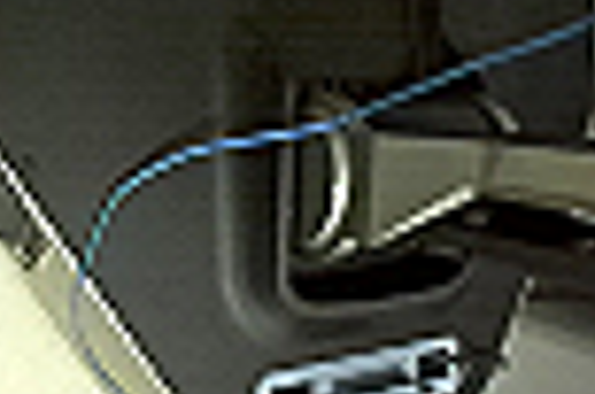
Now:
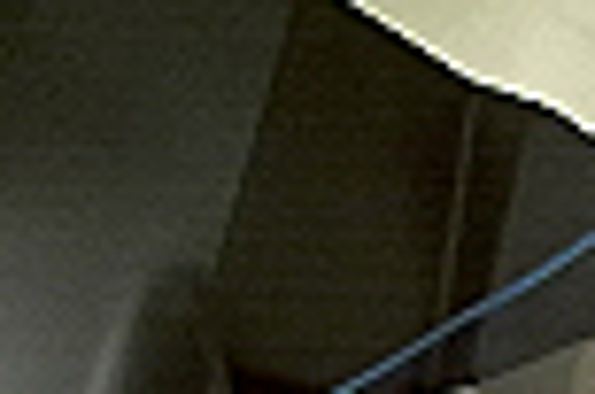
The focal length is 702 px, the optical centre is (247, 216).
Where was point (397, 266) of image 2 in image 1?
out of view
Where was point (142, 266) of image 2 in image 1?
[218, 21]
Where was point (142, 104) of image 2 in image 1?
out of view
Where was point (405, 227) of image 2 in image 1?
out of view
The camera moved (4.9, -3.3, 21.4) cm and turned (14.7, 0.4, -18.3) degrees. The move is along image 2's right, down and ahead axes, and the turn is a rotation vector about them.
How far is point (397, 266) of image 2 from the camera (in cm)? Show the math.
Same point in image 1: out of view, so can't triangulate
Depth by eye ~ 45.3 cm
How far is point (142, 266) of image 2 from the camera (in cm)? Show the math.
Same point in image 1: (218, 21)
Lens distortion: small
Without the rotation = (218, 21) rotated by (-14.7, -0.4, 18.3) degrees = (247, 203)
Shift in x = 247 - 142 = 105 px
Pixels from centre = 247 - 247 = 0 px
Depth = (focal length * move right - pixels from centre * move ahead) / shift = (702 * 4.9 - 0 * 21.4) / 105 = (3439.8 - 0) / 105 = 3439.8 / 105 = 32.8 cm
